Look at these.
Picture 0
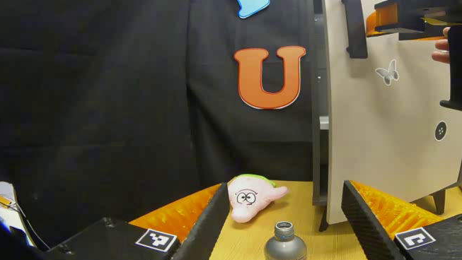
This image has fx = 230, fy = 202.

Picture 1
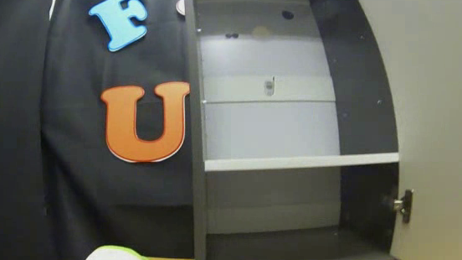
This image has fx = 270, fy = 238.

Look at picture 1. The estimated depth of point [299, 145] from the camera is 64.2 centimeters.
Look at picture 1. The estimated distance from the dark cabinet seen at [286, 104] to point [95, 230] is 74.1 centimeters.
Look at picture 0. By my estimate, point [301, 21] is 82.1 centimeters from the camera.
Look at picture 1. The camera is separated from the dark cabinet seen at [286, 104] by 64.8 centimeters.
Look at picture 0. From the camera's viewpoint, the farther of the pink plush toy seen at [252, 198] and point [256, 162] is point [256, 162].
